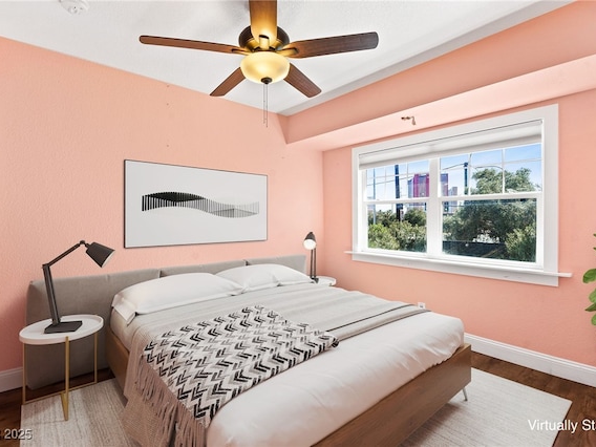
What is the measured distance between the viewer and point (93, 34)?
2408mm

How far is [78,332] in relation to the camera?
2.19 metres

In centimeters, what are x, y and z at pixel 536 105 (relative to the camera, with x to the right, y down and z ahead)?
(205, -101, 265)

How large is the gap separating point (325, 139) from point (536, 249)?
2.48 meters

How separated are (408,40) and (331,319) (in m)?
2.22

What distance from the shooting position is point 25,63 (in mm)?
2562

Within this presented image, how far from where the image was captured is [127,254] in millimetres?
3033

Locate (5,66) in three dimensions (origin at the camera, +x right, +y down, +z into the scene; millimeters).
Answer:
(-2219, -1194, 2489)

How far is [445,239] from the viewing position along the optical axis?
346cm

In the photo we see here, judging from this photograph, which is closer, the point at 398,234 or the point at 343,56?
the point at 343,56

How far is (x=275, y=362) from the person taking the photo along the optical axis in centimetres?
153

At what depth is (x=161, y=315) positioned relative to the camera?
7.68ft

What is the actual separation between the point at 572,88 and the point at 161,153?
3.58 m

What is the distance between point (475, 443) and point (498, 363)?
4.11 feet

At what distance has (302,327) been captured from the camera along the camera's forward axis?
1.93m

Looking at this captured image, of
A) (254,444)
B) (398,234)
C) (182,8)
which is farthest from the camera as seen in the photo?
(398,234)

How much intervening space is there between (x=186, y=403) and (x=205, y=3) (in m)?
2.27

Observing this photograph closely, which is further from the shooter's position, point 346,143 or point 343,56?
point 346,143

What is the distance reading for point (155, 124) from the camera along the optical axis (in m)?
3.17

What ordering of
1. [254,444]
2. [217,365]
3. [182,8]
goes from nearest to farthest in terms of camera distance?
1. [254,444]
2. [217,365]
3. [182,8]

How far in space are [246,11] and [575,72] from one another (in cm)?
229

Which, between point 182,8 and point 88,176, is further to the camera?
point 88,176

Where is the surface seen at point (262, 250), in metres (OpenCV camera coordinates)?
(-0.43, 0.33, 3.95)
